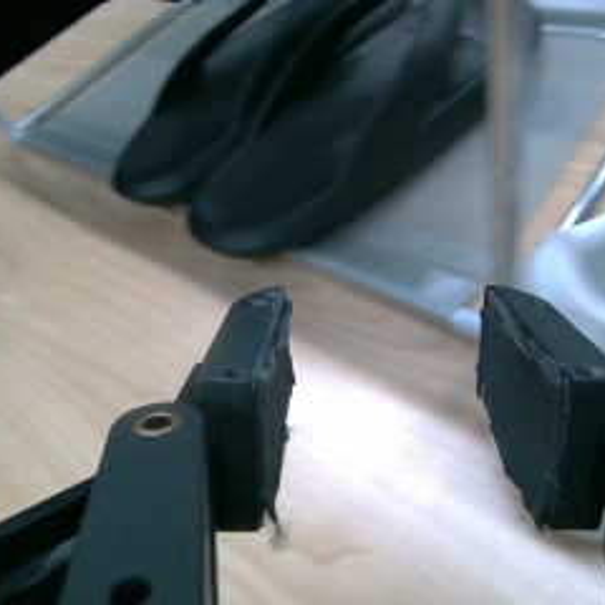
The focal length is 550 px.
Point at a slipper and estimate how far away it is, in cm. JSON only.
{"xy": [336, 144], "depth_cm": 30.9}
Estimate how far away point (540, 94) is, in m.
0.336
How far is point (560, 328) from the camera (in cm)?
8.6
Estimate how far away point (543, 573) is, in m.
0.190
